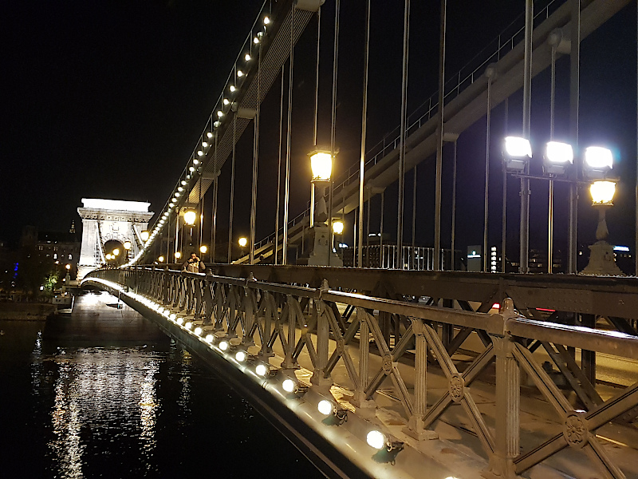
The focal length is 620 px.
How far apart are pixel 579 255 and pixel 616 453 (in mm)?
15833

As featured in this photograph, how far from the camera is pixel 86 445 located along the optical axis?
5293 millimetres

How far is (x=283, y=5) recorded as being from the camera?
45.1ft

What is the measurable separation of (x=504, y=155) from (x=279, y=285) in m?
4.09

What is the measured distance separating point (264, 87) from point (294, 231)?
9536mm

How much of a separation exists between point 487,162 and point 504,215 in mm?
1502

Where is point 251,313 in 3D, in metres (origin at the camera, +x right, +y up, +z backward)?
(-0.78, -0.86, -7.16)

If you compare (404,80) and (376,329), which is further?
(404,80)

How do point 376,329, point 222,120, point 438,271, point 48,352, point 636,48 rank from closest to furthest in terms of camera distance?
point 376,329 → point 438,271 → point 636,48 → point 48,352 → point 222,120

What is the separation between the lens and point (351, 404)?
416cm

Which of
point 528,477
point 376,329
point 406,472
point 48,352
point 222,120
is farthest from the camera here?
point 222,120

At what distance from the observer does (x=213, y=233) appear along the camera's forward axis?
21.0 m

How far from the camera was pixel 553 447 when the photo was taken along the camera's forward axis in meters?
2.20

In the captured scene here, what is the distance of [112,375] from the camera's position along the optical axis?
29.9 feet

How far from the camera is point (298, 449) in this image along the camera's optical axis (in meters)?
4.44

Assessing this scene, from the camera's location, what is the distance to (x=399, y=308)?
3373mm

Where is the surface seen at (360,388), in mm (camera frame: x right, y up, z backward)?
(269, -975, -4043)

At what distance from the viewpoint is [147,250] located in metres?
54.9

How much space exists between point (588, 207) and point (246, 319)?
1116 centimetres

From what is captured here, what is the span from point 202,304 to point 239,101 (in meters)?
9.12

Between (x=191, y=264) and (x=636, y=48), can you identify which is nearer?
(x=636, y=48)

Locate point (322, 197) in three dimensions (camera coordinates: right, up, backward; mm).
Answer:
(79, 918, -13523)

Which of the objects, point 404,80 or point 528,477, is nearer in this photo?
point 528,477
